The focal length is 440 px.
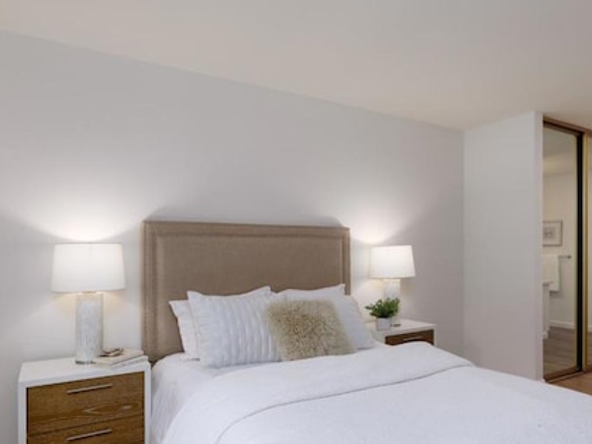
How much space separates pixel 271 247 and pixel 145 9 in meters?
1.63

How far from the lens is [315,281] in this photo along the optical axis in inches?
131

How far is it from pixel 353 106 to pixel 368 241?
1141 millimetres

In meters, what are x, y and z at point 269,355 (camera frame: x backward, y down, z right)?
(-2.44, 0.76, -0.15)

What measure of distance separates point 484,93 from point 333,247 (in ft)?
5.37

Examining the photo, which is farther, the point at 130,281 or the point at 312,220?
the point at 312,220

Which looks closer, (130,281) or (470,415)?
(470,415)

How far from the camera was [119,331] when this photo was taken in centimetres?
269

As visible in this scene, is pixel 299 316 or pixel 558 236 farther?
pixel 558 236

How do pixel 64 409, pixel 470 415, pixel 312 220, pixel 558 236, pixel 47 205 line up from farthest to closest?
pixel 558 236, pixel 312 220, pixel 47 205, pixel 64 409, pixel 470 415

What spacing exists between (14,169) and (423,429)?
2465 millimetres

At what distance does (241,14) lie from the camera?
7.71 ft

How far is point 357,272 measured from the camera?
3.71 m

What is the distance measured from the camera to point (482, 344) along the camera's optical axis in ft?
13.4

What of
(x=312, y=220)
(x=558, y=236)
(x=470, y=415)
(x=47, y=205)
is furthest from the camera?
(x=558, y=236)

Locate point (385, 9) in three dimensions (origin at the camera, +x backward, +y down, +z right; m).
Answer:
(-2.30, -1.06, 0.45)

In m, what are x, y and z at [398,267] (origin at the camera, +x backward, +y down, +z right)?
(-3.51, 0.37, 0.82)

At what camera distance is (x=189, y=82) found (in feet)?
9.98

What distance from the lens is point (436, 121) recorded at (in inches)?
164

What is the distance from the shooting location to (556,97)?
3.50 m

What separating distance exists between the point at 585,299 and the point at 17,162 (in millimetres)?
4773

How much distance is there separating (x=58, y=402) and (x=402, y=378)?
167 cm

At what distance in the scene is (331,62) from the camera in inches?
114
